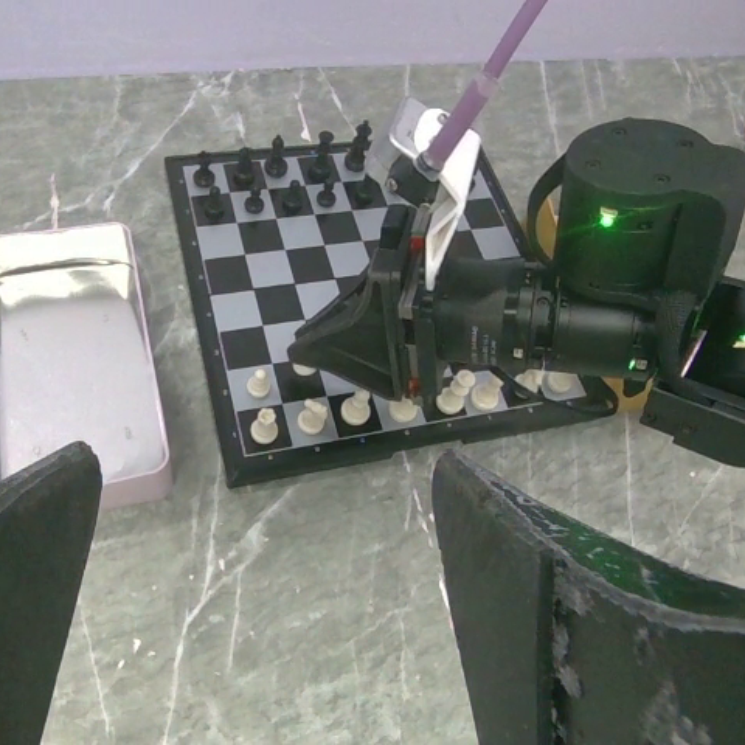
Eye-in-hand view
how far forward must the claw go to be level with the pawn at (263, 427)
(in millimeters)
I'd say 172mm.
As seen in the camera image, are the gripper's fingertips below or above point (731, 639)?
In the camera image, the gripper's fingertips are above point (731, 639).
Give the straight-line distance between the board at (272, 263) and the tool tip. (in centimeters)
That's about 38cm.
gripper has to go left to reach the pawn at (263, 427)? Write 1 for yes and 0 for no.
1
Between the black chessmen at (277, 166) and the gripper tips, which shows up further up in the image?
In the image, the black chessmen at (277, 166) appears further up.
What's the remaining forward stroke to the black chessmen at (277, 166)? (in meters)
0.40m ahead.
